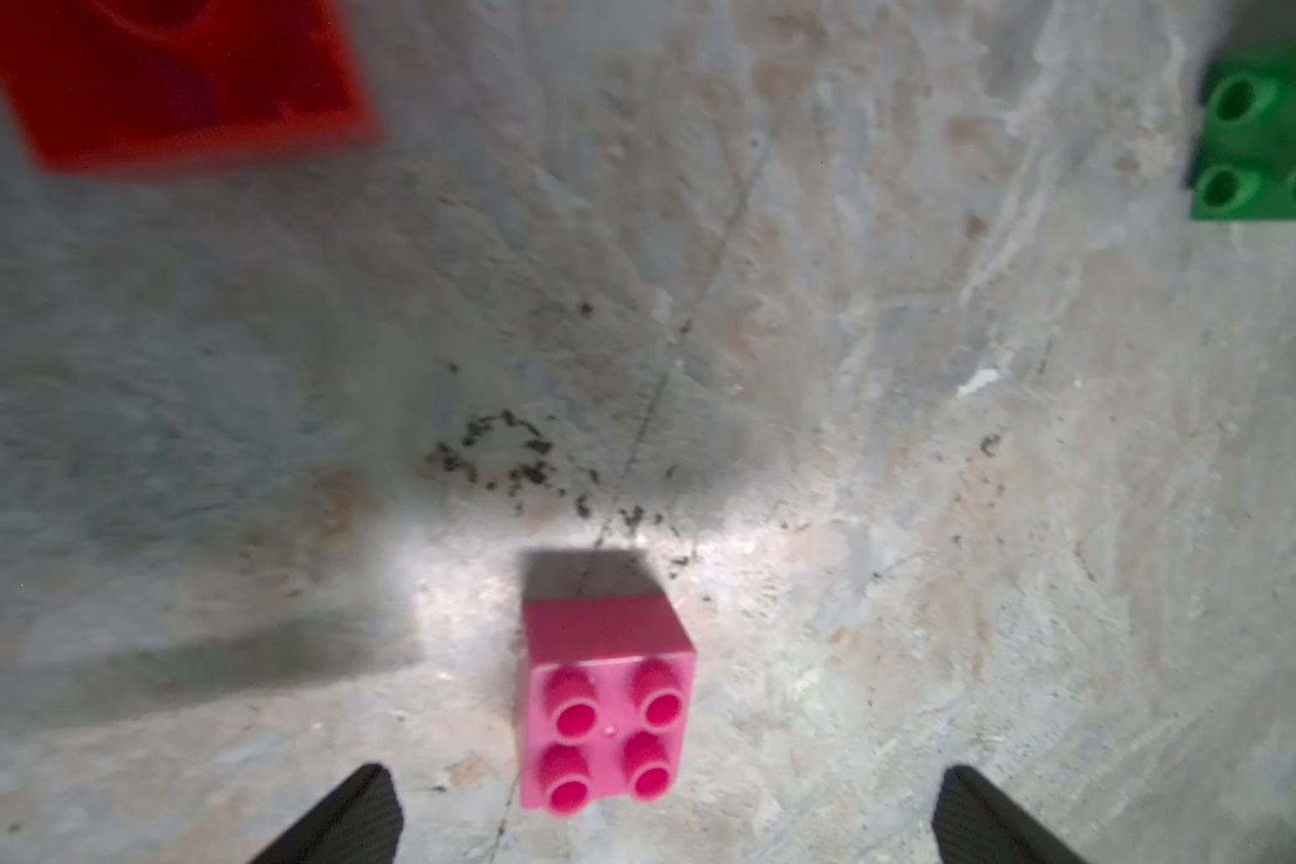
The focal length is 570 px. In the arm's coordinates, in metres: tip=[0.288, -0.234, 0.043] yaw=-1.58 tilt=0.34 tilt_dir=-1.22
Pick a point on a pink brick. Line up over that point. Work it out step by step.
Pink brick: at (608, 715)
Where the gripper would land: (643, 720)
Gap right in the picture ≈ -0.006 m
Gap up in the picture ≈ 0.000 m
Picture right, in the arm's axes = (cos(yaw), sin(yaw)) = (cos(-1.58), sin(-1.58)) = (-0.009, -1.000)
Picture up, in the arm's axes = (-sin(yaw), cos(yaw)) = (1.000, -0.009)
Move = gap right · picture right + gap up · picture up = -0.006 · (-0.009, -1.000) + 0.000 · (1.000, -0.009) = (0.000, 0.006) m
Target = tip + move = (0.288, -0.234) + (0.000, 0.006) = (0.288, -0.228) m
Length of the move = √(0.000² + 0.006²) = 0.006 m
Lined up already (within 0.02 m)? 0.006 < 0.02, so yes
